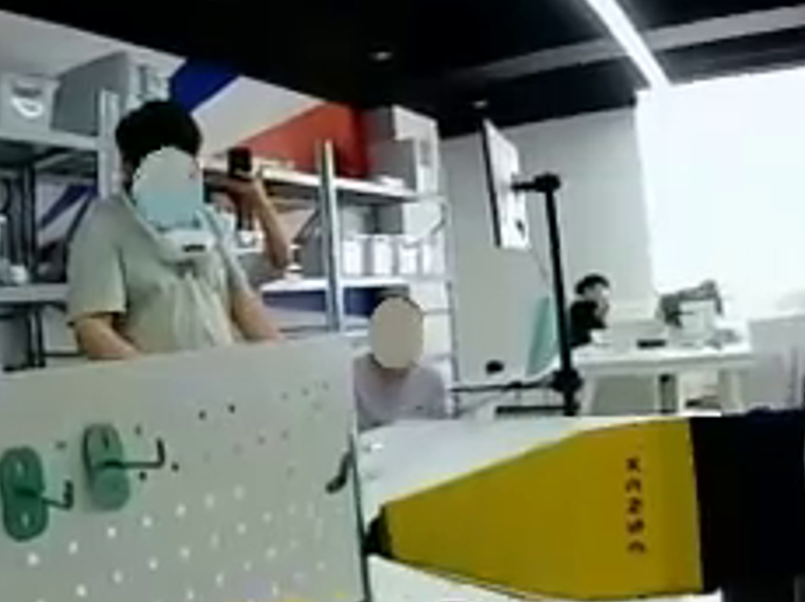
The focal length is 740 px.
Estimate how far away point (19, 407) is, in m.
0.313
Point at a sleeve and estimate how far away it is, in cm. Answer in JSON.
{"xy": [96, 267], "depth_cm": 162.7}
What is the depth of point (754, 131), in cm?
533.1
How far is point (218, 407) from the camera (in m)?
0.434
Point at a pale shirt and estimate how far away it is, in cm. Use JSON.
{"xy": [166, 299], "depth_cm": 168.1}
